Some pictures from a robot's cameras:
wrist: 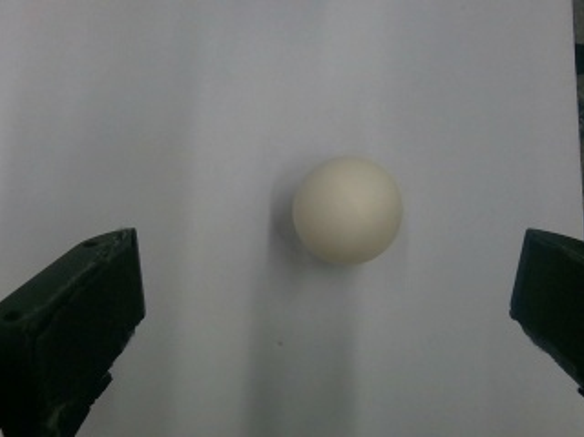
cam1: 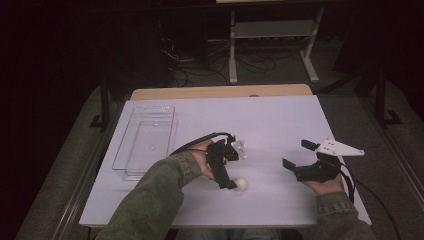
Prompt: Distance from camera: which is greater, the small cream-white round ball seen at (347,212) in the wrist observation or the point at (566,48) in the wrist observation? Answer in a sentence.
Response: The point at (566,48) in the wrist observation is farther.

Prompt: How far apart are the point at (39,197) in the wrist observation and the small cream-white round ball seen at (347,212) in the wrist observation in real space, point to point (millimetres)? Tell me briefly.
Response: Around 131 mm.

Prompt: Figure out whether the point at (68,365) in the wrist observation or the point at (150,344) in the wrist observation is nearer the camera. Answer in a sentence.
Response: That's the point at (68,365) in the wrist observation.

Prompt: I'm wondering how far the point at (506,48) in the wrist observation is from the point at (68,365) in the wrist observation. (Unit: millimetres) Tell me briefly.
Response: About 207 mm, straight-line.

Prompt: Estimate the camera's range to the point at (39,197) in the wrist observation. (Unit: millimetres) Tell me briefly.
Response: About 167 mm.

